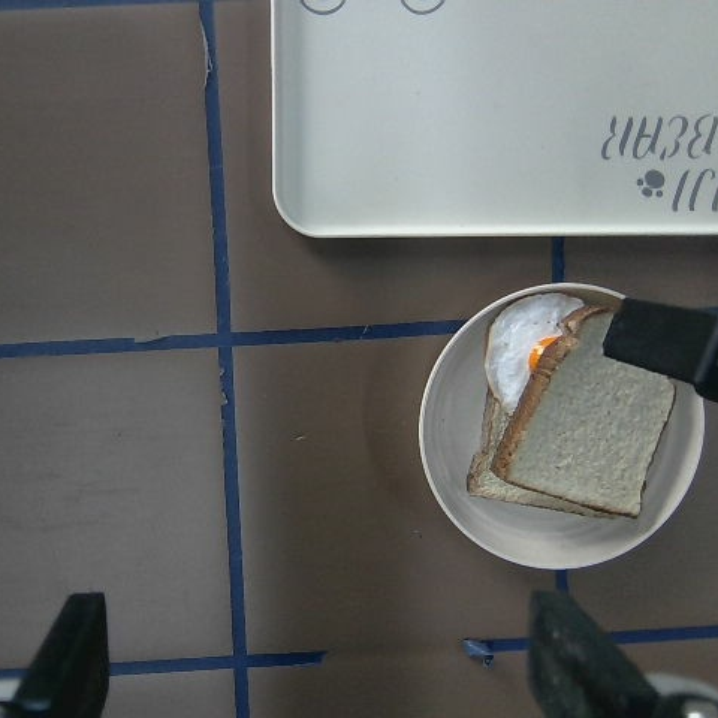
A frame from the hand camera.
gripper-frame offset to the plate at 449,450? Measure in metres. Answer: Right by 0.124 metres, down by 0.043 metres, forward by 0.334 metres.
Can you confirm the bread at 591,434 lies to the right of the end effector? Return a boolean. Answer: True
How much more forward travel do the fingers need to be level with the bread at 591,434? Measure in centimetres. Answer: Around 30.5 centimetres.
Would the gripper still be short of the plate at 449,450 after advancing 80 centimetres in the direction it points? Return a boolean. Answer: False
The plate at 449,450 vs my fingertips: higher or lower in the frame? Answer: Higher.
